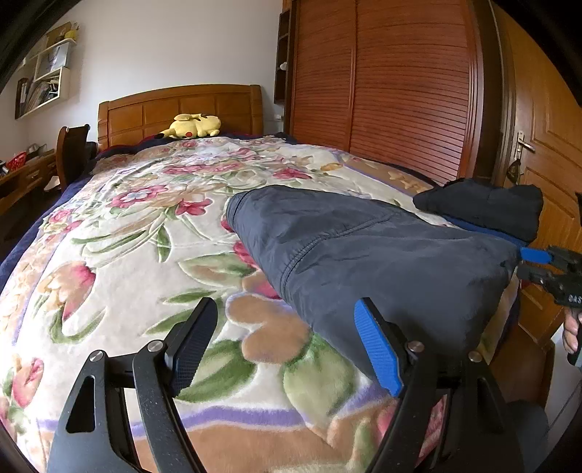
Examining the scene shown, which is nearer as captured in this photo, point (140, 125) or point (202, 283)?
point (202, 283)

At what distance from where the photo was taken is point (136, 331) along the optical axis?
204 mm

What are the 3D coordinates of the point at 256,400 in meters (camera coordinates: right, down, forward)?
(-0.023, 0.129, 0.154)

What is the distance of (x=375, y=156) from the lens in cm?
96.7

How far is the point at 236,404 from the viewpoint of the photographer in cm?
14.9

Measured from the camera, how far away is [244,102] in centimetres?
161.7

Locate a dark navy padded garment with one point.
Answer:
(382, 262)

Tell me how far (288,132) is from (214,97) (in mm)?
690

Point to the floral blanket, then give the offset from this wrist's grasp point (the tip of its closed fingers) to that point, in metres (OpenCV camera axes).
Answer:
(146, 255), offset (-0.231, -0.018, 0.194)

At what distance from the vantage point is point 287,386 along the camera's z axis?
0.167 m

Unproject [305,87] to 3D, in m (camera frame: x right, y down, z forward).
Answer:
(0.142, -1.100, 1.285)

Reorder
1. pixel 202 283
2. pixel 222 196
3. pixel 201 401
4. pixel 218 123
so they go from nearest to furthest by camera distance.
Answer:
pixel 201 401 < pixel 202 283 < pixel 222 196 < pixel 218 123

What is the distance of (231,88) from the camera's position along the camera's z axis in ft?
4.940

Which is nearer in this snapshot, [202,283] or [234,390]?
[234,390]

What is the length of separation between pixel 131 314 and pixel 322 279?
9.16 inches

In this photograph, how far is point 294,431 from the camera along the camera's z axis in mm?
129

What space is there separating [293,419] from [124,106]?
198.3cm

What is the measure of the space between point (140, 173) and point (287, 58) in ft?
4.512

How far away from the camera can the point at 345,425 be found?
0.131 metres
